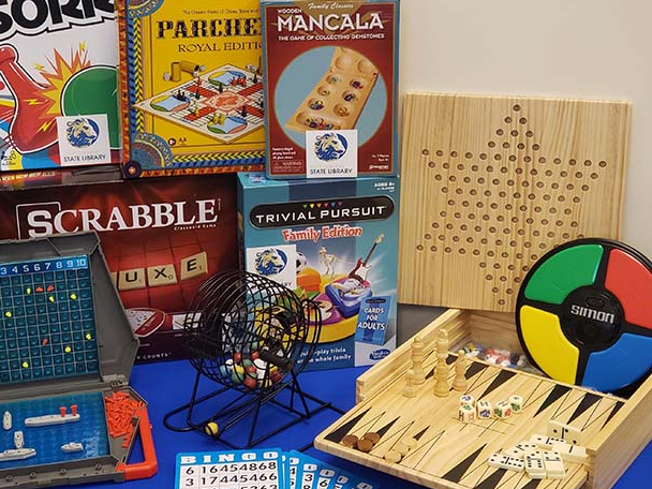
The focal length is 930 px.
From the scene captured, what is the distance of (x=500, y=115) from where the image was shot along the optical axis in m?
1.69

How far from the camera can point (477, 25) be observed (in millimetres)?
1677

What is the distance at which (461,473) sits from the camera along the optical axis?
134 centimetres

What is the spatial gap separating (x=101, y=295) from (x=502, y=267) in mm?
737

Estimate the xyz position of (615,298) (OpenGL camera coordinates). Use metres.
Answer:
(0.49, -0.09, -1.58)

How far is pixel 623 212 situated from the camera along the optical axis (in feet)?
5.53

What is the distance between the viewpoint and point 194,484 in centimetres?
140

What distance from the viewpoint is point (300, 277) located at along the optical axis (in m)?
1.71

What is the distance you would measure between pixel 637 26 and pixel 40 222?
1.10 m

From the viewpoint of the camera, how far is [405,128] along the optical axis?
1.73 meters

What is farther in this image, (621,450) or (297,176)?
(297,176)

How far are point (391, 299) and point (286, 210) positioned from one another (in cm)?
27

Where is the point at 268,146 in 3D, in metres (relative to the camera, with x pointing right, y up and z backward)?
(-0.10, 0.17, -1.65)

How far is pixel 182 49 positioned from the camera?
1623mm

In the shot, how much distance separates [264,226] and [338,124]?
22cm

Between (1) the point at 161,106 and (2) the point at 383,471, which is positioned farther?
(1) the point at 161,106

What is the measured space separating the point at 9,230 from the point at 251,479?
2.06 ft

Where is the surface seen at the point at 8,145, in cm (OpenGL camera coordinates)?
(-57, 18, -167)

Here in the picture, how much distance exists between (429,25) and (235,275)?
0.58m

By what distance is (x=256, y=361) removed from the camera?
158cm
